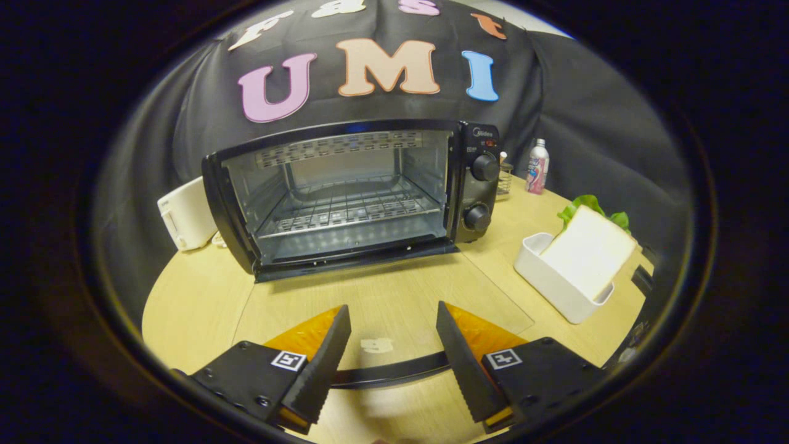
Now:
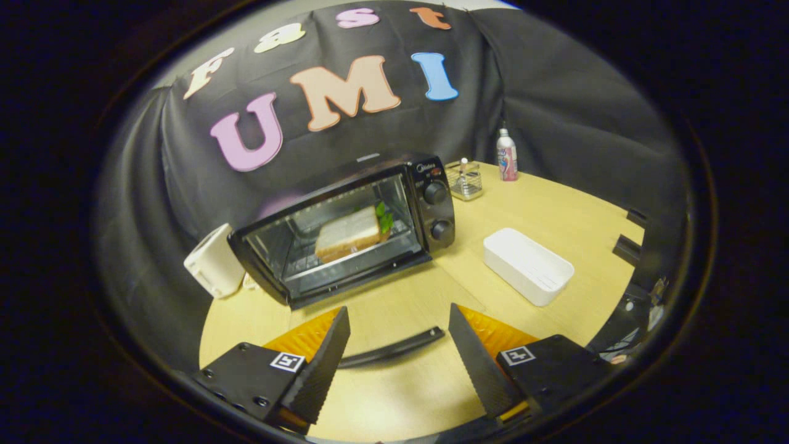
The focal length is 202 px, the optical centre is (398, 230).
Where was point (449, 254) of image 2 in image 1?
[472, 251]
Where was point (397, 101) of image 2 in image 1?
[436, 88]
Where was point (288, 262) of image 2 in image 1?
[270, 219]
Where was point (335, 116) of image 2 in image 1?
[370, 86]
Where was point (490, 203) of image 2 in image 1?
[516, 209]
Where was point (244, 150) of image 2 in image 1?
[264, 102]
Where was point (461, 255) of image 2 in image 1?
[488, 255]
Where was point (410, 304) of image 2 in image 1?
[419, 303]
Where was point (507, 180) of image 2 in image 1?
[532, 192]
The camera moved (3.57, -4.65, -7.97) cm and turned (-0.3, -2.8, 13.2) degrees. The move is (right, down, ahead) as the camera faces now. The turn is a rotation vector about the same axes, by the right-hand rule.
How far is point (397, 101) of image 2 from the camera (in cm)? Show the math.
In image 1: (436, 88)
Lens distortion: too large to triangulate
Estimated depth ~ 60.7 cm
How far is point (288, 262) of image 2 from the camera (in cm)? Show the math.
In image 1: (270, 219)
Lens distortion: too large to triangulate
Estimated depth ~ 34.9 cm
